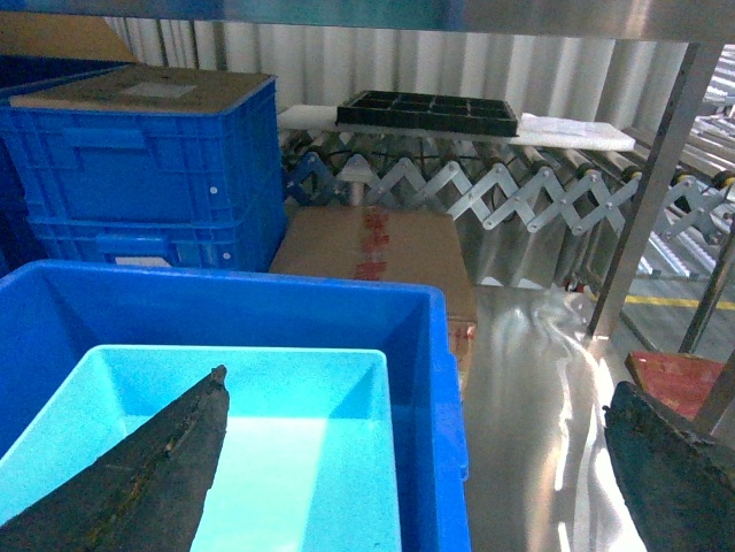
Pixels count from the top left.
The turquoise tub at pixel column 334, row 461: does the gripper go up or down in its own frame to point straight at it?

Down.

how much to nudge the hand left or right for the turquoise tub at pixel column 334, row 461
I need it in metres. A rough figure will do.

Left 0.05 metres.

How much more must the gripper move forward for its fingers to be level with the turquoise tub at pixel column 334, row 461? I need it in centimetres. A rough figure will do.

26 centimetres.

